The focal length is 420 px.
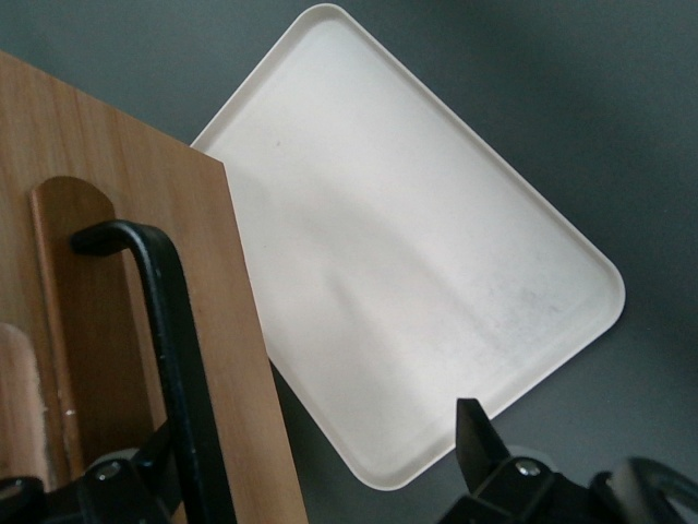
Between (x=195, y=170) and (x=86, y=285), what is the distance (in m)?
0.10

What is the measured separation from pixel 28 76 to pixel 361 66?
0.29 m

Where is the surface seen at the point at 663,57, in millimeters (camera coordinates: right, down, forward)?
(226, -150, 305)

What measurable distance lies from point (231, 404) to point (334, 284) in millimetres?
203

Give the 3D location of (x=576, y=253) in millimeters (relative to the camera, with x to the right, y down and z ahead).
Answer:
(170, -7, 319)

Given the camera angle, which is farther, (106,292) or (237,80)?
(237,80)

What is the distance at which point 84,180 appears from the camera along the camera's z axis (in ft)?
0.49

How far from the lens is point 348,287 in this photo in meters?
0.38

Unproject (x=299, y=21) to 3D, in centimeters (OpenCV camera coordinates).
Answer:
(-5.3, -23.2, 40.1)

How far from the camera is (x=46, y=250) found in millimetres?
127

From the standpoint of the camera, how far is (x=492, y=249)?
341mm

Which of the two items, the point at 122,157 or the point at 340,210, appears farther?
the point at 340,210

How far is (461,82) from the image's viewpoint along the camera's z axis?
35.4 cm

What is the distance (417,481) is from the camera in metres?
0.35

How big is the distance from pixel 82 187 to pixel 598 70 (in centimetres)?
35.2

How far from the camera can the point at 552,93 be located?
0.33 meters

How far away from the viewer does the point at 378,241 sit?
374 mm

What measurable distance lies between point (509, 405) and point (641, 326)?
0.367ft

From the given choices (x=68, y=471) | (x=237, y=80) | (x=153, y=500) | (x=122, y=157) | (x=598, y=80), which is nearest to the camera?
(x=153, y=500)

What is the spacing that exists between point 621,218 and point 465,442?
0.867 feet

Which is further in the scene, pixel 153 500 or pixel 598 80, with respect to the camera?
pixel 598 80

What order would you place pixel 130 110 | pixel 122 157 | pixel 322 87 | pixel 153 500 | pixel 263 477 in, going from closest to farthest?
pixel 153 500, pixel 122 157, pixel 263 477, pixel 322 87, pixel 130 110

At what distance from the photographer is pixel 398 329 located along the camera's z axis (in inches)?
14.32
